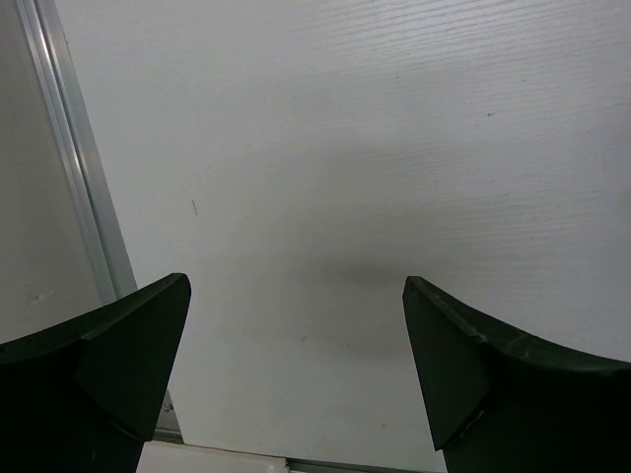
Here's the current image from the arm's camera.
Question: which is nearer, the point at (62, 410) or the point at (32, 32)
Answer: point at (62, 410)

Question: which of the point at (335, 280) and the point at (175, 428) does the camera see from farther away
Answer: point at (175, 428)

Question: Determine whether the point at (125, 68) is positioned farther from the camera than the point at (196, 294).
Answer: No.

